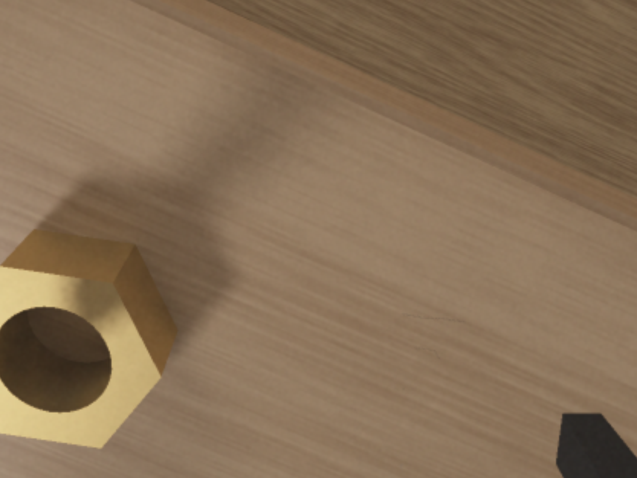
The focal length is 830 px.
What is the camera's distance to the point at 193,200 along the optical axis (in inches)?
6.85

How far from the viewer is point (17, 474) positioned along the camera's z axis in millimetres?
201

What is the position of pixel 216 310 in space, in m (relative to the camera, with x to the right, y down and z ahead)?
(-0.023, 0.016, 0.183)

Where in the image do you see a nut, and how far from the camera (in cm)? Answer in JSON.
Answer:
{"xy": [43, 377], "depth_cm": 17.9}

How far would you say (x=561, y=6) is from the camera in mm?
811

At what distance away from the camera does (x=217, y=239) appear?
0.581 ft

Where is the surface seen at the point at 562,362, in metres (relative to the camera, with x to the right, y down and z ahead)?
(0.054, 0.027, 0.187)

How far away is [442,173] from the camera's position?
0.562 feet

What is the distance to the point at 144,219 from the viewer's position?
176 millimetres

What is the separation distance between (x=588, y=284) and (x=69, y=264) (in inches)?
4.25

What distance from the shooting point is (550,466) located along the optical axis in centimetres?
19.7

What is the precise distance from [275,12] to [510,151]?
26.36 inches

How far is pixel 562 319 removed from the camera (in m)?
0.183
